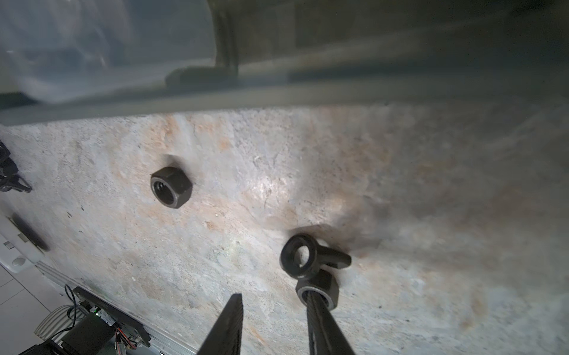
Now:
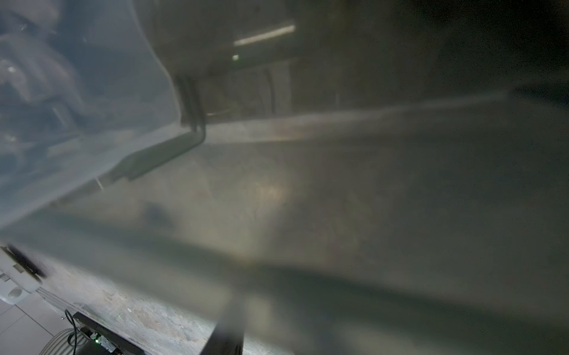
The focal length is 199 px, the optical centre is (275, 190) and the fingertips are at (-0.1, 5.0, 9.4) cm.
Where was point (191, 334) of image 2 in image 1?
[195, 299]
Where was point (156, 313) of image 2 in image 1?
[162, 279]
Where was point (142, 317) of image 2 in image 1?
[146, 286]
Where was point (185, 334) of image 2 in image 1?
[189, 300]
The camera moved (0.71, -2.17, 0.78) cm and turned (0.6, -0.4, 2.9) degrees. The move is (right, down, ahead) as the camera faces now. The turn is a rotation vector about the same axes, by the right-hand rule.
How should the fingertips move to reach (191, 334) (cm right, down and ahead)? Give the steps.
Match in image 1: (195, 299)
Lens distortion: small, but non-square pixels can throw off triangulation
Estimated depth ≈ 19.8 cm
Right of the camera ≈ -8.3 cm
Down from the camera ≈ 13.3 cm
From the fingertips = (right, down, depth) - fingertips = (-8.3, 13.3, 19.8) - (-0.1, 5.0, 9.4) = (-8.2, 8.3, 10.4) cm
Between the fingers? no
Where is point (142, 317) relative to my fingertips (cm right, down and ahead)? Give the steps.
Match in image 1: (146, 286)
Lens distortion: small
Corrected for the turn = (146, 286) rotated by (-0.6, 0.4, -2.9) degrees = (152, 295)
Shift in y = 295 - 317 = -22 px
Pixels from centre = 295 - 190 = 105 px
Depth = (focal length * move down - pixels from centre * move ahead) / shift = (199 * (-2.17) - 105 * 0.78) / (-22) = (-431.83 - 81.9) / (-22) = -513.73 / (-22) = 23.4 cm
Right of the camera ≈ -15.6 cm
Down from the camera ≈ 13.9 cm
From the fingertips = (right, down, depth) - fingertips = (-15.6, 13.9, 23.4) - (-0.1, 5.0, 9.4) = (-15.5, 8.9, 14.0) cm
Between the fingers? no
